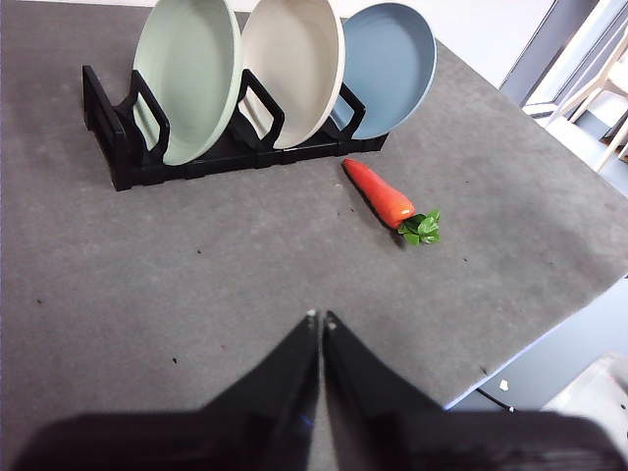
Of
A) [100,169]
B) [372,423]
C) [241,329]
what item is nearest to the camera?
[372,423]

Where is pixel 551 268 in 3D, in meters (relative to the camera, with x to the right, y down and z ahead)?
(0.333, 0.047, 0.647)

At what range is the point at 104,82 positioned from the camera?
23.66 inches

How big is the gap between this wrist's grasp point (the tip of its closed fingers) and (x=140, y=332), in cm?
30.9

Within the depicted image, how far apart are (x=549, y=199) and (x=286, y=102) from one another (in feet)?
1.613

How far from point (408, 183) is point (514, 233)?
0.177 m

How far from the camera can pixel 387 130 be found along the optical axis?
64.2cm

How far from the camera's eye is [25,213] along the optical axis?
0.431m

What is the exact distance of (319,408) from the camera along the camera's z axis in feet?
1.311

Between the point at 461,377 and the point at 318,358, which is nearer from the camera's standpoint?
the point at 318,358

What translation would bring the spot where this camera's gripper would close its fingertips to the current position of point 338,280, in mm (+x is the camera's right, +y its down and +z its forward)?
(19, 23, 372)

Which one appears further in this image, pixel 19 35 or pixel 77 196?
pixel 19 35

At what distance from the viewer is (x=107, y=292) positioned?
1.332ft

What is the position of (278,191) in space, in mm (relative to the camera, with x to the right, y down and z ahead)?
(-55, -57, 571)

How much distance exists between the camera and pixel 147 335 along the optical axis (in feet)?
1.287

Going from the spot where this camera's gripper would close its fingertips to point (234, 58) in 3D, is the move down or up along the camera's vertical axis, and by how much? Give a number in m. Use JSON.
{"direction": "up", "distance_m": 0.202}

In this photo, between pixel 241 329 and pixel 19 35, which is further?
pixel 19 35

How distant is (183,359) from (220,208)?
0.192m

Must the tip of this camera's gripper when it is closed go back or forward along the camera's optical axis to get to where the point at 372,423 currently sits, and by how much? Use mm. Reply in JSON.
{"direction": "back", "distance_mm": 63}

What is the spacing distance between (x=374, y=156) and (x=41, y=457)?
67.0 cm

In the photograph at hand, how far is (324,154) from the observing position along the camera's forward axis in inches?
25.68

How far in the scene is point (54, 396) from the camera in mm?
338

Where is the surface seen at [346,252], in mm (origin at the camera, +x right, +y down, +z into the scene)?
(31, 20, 538)

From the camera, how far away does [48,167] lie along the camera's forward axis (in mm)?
478

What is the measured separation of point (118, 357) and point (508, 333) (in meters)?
0.426

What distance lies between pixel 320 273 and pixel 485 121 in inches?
23.14

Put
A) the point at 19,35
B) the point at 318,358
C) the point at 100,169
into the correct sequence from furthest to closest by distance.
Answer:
1. the point at 19,35
2. the point at 100,169
3. the point at 318,358
